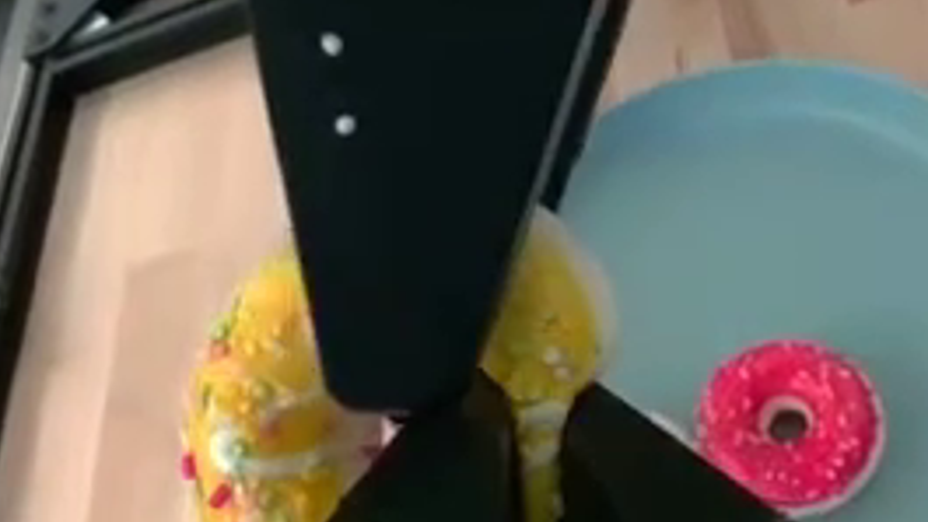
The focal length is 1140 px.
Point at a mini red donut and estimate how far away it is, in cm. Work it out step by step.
Pixel: (789, 401)
Endpoints: (712, 376), (873, 468)
Apparent size = √((873 - 712)² + (468 - 376)²) = 185 px
Actual size ≈ 4.9 cm
Depth = focal length · actual size / apparent size = 1140 · 4.9 / 185 = 30.2 cm
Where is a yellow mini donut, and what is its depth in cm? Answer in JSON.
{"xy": [281, 446], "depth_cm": 10.7}
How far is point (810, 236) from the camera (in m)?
0.35
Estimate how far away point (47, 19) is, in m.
0.57
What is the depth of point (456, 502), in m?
0.08
